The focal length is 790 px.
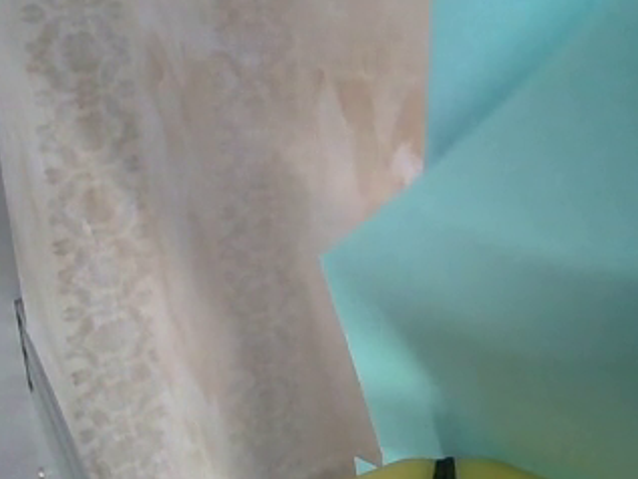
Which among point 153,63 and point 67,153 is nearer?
point 153,63

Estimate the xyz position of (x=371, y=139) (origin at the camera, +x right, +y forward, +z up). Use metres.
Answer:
(0.007, 0.111, 0.014)

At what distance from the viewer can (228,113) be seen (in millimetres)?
159

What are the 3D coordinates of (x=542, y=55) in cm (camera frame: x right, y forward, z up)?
(2.2, 7.6, 1.8)

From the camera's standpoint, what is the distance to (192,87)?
17.5cm

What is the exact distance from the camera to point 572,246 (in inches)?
3.02

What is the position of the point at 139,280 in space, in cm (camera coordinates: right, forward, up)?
(-5.4, 25.6, -1.2)

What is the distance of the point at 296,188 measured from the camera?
5.38 inches

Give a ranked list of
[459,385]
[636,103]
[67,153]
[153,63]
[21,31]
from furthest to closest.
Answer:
1. [21,31]
2. [67,153]
3. [153,63]
4. [459,385]
5. [636,103]

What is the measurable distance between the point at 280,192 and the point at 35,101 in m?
0.262

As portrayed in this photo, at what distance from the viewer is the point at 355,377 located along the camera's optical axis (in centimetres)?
13.1

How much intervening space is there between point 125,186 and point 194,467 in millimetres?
86

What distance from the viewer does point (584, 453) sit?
0.266 ft

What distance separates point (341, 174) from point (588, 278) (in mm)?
53

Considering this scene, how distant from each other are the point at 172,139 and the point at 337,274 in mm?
91

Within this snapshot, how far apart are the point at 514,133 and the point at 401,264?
1.11 inches

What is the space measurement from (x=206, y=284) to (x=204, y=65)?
0.055 meters

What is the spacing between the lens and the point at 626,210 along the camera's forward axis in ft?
0.229

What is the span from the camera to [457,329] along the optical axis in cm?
9.5

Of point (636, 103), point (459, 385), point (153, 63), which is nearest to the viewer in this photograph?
point (636, 103)

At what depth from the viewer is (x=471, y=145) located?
87mm

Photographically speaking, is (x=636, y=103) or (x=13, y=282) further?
(x=13, y=282)

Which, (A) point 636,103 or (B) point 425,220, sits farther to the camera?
(B) point 425,220
